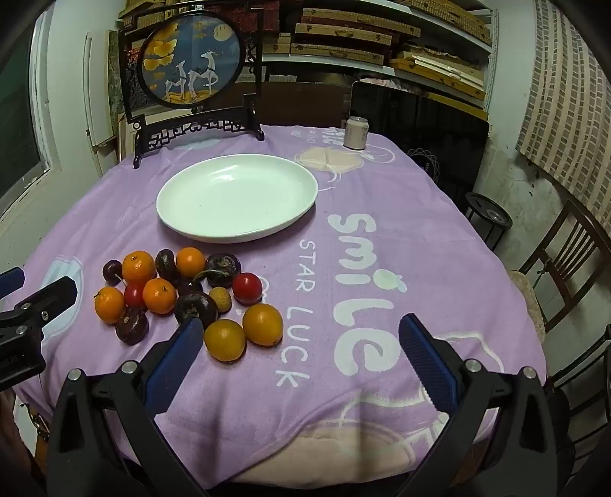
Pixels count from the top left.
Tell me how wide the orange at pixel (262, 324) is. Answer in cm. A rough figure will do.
I'd say 4 cm.
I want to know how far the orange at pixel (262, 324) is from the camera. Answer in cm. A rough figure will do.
Depth: 19 cm.
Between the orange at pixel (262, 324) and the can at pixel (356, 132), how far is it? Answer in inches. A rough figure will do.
Estimated: 23 in.
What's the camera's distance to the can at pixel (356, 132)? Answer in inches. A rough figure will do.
That's 23 in.
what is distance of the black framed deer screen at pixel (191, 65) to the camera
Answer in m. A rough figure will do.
It's about 0.43 m away.
